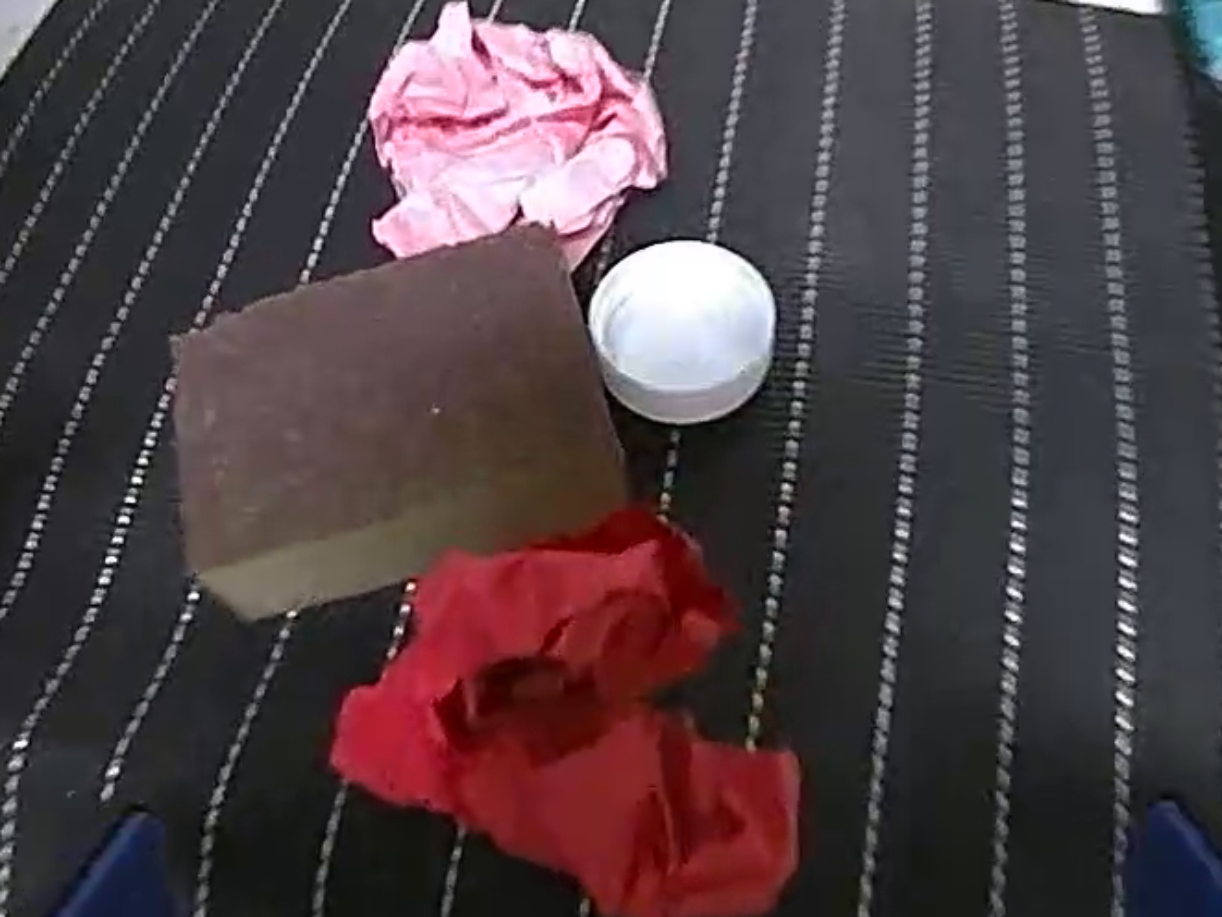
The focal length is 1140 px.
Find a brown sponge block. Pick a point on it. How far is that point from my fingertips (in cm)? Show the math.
Where the fingertips would meet: pixel (652, 805), depth ~ 12.9 cm
Brown sponge block: pixel (368, 422), depth ~ 17.6 cm
Forward = object depth - fingertip depth = 17.6 - 12.9 = 4.7 cm
Right of the fingertips ~ -4.4 cm
Down from the fingertips ~ -4.7 cm
Straight-line distance = sqrt(forward**2 + right**2 + down**2) = sqrt(4.7**2 + (-4.4)**2 + (-4.7)**2) = 8.0 cm
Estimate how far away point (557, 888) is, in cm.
16.6
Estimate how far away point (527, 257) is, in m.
0.187
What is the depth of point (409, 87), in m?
0.196
